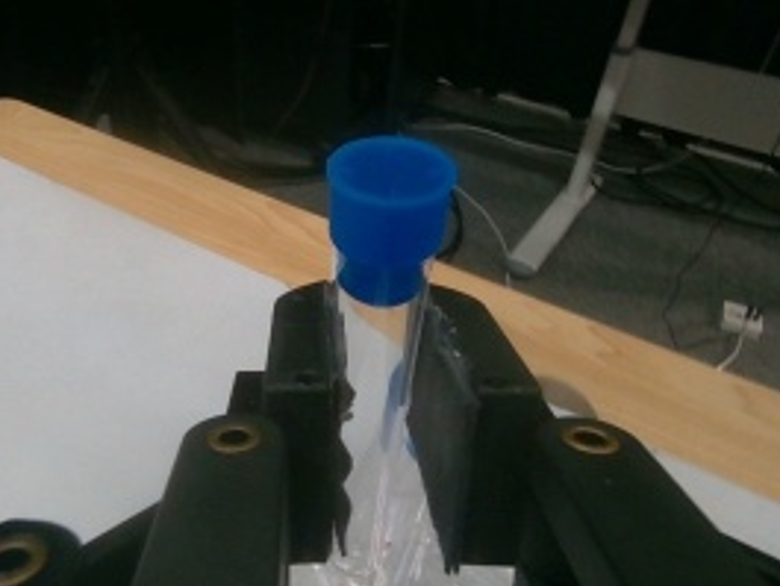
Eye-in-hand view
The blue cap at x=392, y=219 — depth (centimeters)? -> 6.5 centimeters
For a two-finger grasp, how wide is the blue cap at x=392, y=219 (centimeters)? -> 1.2 centimeters
